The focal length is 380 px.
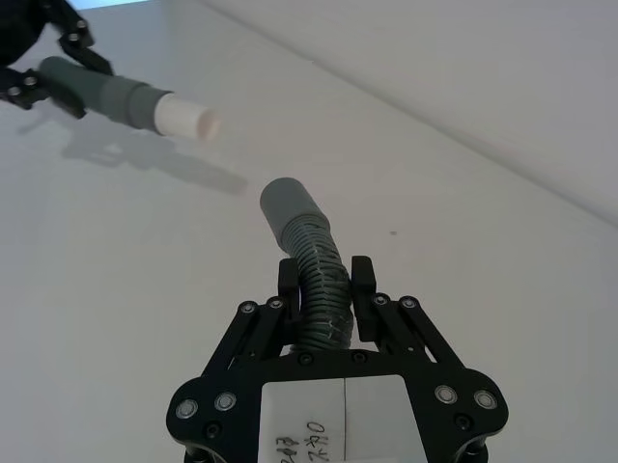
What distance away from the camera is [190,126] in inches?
9.54

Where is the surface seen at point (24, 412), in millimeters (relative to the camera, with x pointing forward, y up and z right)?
(203, -98, -154)

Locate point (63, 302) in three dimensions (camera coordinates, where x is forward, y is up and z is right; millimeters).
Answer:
(244, -46, -161)

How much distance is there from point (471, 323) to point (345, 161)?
0.569 feet

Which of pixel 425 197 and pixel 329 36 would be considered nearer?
pixel 425 197

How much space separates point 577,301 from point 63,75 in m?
0.386

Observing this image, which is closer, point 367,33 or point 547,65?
point 547,65

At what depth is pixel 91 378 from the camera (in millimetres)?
215

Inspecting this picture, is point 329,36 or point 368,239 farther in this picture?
point 329,36

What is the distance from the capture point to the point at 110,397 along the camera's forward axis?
0.685ft

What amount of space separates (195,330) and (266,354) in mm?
117

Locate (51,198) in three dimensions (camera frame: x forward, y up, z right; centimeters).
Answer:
(30.2, 2.7, -20.8)

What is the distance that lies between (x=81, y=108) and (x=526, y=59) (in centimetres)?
33.6

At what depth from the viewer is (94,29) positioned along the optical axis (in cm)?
49.7

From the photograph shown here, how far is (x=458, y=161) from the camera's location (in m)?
0.349

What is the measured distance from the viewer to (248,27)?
19.84 inches

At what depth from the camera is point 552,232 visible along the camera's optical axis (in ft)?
0.975

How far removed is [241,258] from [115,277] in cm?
8.6

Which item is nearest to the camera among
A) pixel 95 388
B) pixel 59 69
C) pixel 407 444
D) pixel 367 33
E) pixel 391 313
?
pixel 407 444

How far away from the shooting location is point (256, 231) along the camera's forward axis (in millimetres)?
287

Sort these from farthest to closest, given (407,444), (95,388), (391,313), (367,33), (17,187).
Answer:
1. (367,33)
2. (17,187)
3. (95,388)
4. (391,313)
5. (407,444)

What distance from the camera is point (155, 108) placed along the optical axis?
24.4 centimetres

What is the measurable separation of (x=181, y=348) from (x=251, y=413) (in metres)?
0.144
